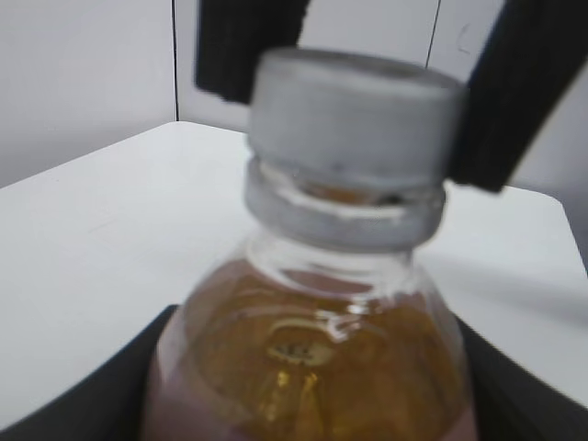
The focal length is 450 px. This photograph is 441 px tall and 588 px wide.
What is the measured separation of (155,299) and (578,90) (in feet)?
1.748

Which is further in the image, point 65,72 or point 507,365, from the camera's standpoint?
point 65,72

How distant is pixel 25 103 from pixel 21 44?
0.214 feet

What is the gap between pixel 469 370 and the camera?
89 millimetres

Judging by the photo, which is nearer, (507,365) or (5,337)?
(507,365)

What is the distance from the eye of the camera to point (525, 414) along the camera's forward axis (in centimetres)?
7.2

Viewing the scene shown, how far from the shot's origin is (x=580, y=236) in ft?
2.030

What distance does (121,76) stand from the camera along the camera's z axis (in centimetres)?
64.1

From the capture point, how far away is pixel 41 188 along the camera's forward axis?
46.4 cm

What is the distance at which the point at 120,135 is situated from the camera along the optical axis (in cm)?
67.4

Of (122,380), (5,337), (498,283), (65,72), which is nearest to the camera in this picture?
(122,380)

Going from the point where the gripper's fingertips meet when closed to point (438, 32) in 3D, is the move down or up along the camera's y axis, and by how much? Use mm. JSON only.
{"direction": "up", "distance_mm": 252}

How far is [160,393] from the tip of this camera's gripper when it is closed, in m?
0.039

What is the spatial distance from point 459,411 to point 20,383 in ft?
0.816

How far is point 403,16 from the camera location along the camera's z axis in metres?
0.575

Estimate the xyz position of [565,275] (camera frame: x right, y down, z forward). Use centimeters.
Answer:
(24.5, 6.3, 41.2)

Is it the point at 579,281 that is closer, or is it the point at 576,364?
the point at 576,364

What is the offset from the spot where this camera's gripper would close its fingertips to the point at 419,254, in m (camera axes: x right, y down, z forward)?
(0.113, 0.010, 0.297)

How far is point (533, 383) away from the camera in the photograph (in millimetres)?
81

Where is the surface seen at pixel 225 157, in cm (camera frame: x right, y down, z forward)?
(-9.1, -6.3, 59.9)

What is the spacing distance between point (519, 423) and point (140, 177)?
0.496 m

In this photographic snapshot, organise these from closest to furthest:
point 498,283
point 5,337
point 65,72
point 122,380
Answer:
point 122,380 < point 5,337 < point 498,283 < point 65,72

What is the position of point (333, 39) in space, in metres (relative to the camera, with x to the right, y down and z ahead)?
(0.053, -0.226, 0.617)

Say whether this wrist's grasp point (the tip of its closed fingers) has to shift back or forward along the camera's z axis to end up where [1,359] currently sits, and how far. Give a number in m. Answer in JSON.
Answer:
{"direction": "forward", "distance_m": 0.144}

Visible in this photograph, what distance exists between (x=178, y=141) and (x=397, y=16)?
13.22 inches

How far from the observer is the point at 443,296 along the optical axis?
362 millimetres

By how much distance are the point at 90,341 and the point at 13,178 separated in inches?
13.79
